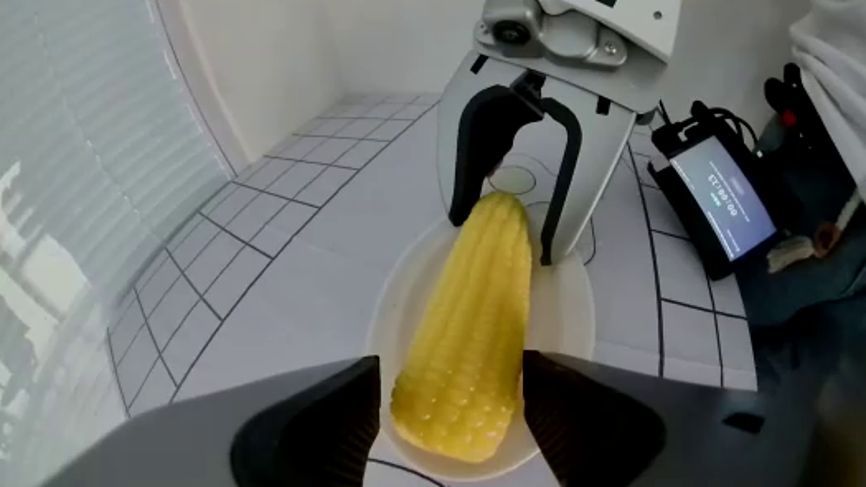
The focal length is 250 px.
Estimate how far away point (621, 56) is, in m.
0.07
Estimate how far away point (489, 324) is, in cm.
7.9
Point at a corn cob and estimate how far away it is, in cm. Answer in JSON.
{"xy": [456, 395], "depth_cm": 6.4}
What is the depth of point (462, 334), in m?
0.08
